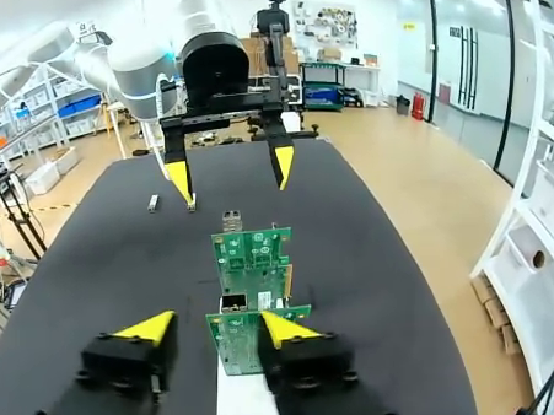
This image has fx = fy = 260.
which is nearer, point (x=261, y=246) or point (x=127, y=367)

Point (x=127, y=367)

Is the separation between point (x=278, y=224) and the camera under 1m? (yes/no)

Yes

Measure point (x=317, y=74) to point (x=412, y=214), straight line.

2.94m

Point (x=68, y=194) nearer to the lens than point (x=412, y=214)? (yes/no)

No

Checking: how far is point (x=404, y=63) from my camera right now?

3.84m

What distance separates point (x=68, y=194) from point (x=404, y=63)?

5.52m

